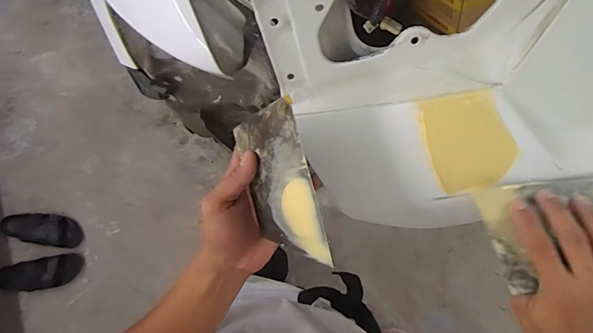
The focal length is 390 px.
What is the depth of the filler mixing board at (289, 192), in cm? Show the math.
Edge pixels: (279, 97), (328, 266)
True size ≈ 15.8 cm
Size in the image = √((328 - 279)² + (266 - 97)²) = 176 px
Depth = focal length · true size / size in the image = 390 · 15.8 / 176 = 35.0 cm
